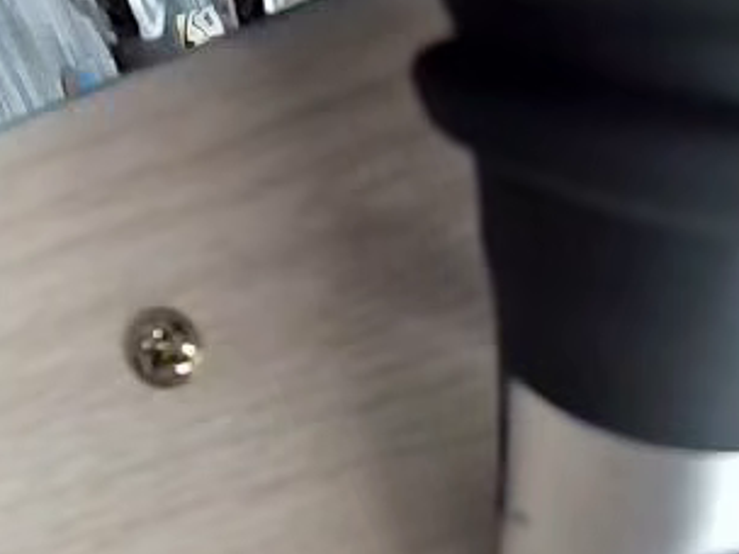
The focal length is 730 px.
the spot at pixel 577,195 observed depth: 6.0 cm
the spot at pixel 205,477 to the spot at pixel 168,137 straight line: 4.0 cm
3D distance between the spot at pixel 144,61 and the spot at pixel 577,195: 10.8 cm
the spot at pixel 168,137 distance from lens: 8.5 cm
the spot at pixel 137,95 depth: 8.6 cm
